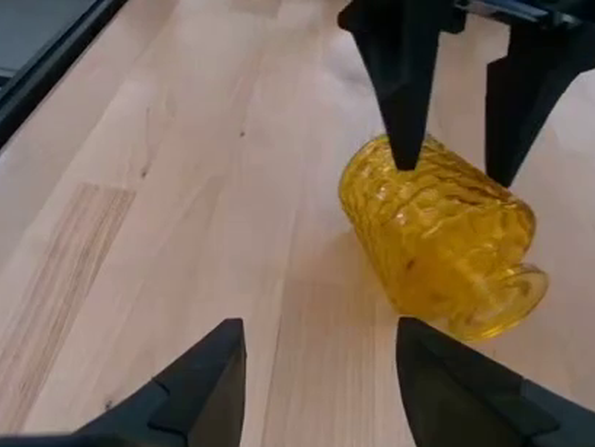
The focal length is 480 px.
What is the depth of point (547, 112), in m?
0.22
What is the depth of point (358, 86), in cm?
38.1
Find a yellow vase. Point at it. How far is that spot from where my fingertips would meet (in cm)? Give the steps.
Where the fingertips would meet: pixel (319, 345), depth ≈ 10.9 cm
Yellow vase: pixel (444, 226), depth ≈ 19.5 cm
Forward = object depth - fingertip depth = 19.5 - 10.9 = 8.6 cm
Right of the fingertips ≈ 6.0 cm
Down from the fingertips ≈ -3.4 cm
Straight-line distance = √(forward² + right² + down²) = √(8.6² + 6.0² + (-3.4)²) = 11.0 cm
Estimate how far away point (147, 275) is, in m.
0.24
